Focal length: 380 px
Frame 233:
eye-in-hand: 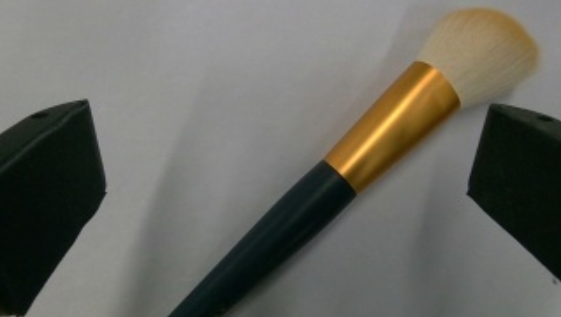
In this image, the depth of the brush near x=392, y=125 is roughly 12 centimetres.
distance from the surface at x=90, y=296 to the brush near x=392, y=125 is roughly 12 centimetres
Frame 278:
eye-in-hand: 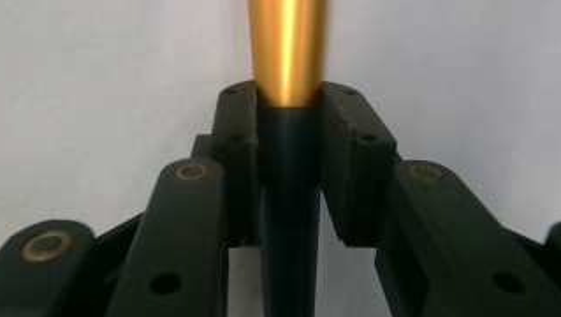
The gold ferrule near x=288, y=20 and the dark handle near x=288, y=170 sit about 4 centimetres from each other.
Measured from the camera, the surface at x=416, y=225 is 7 centimetres away.
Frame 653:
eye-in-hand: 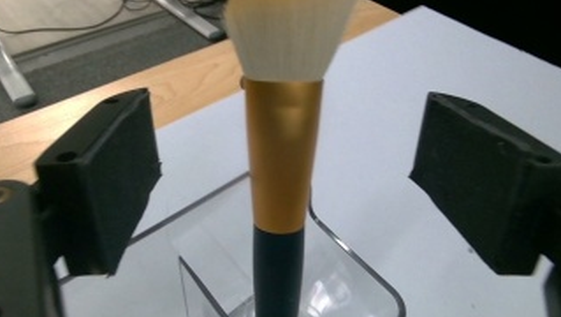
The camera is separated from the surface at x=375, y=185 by 27 centimetres.
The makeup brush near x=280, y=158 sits 10 centimetres from the camera.
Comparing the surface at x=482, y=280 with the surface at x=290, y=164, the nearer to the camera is the surface at x=290, y=164.
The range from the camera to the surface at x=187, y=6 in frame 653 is 184 centimetres.
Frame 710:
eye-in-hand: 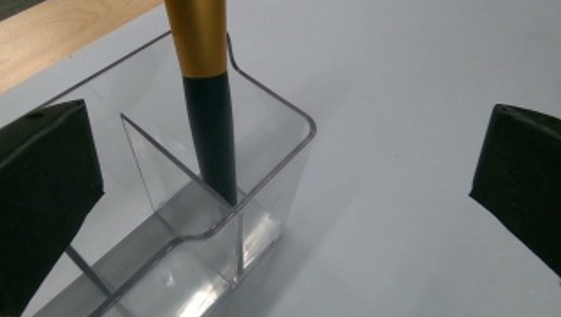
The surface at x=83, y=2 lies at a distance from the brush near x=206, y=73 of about 27 centimetres.
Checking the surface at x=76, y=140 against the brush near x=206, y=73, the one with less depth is the surface at x=76, y=140.
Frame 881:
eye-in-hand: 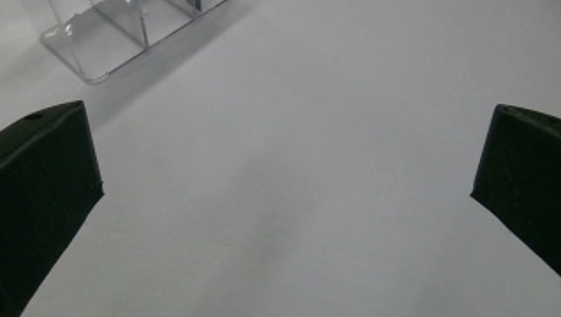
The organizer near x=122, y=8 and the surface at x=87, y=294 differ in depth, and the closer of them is the surface at x=87, y=294.
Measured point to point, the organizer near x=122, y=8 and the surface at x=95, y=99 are 5 centimetres apart.
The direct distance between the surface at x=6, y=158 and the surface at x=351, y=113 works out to 20 centimetres.
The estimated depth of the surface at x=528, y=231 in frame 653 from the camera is 8 centimetres.
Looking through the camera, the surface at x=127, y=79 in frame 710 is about 13 centimetres away.
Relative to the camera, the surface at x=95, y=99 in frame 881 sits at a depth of 22 centimetres.
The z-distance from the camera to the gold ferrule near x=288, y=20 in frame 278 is 10 centimetres.
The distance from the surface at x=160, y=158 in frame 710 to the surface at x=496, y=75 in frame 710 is 27 centimetres.
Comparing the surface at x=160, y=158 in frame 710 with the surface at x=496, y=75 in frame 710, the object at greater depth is the surface at x=496, y=75 in frame 710.
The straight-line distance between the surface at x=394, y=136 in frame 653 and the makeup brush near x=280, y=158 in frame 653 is 22 centimetres.
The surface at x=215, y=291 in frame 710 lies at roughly 18 centimetres from the camera.
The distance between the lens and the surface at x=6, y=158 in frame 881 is 6 centimetres.
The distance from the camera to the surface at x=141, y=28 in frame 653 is 167 centimetres.
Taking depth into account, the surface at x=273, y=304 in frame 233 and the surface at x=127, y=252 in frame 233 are 6 centimetres apart.
